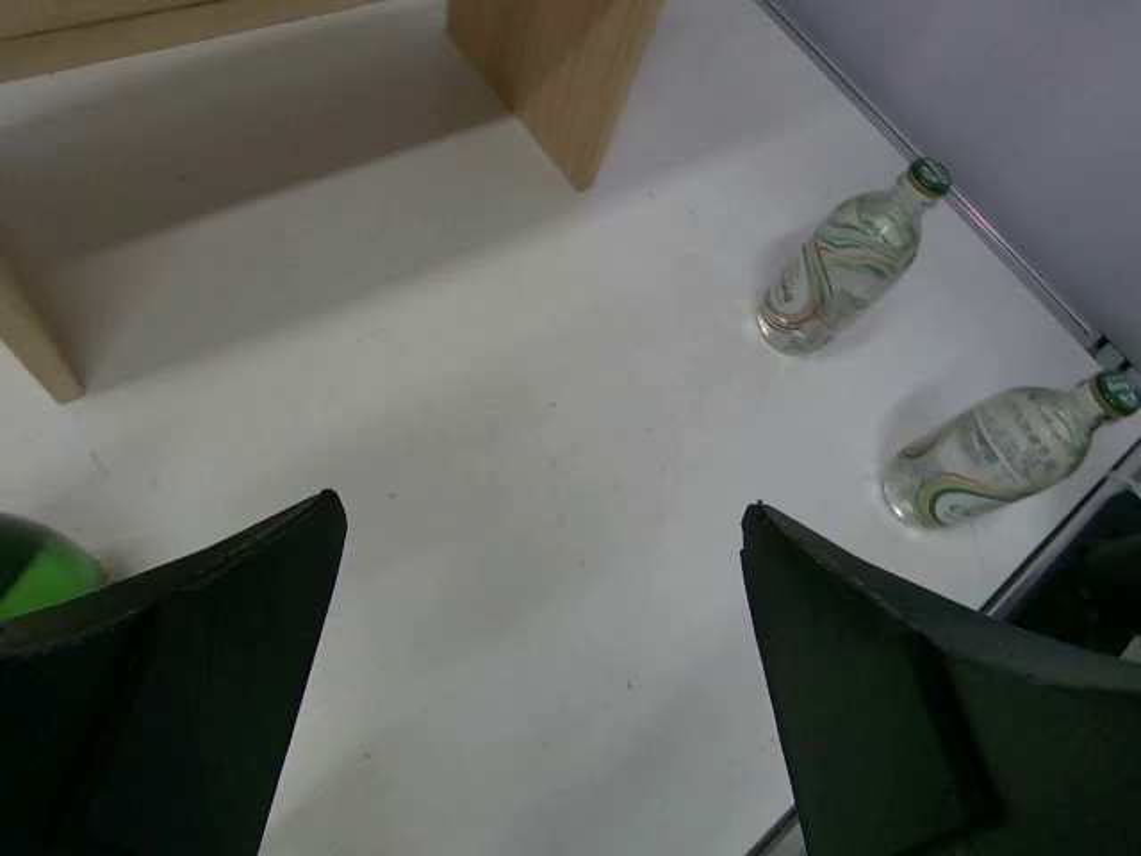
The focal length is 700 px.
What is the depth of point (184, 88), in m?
0.504
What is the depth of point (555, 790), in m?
0.376
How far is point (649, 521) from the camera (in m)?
0.456
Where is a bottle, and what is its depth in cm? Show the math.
Location: (858, 254)
Edges: (768, 342), (942, 168)
Span in pixels = sqrt((942 - 768)^2 + (342 - 168)^2) = 246 px
Real span ≈ 16.8 cm
Depth = focal length * real span / span in pixels = 700 * 16.8 / 246 = 47.8 cm
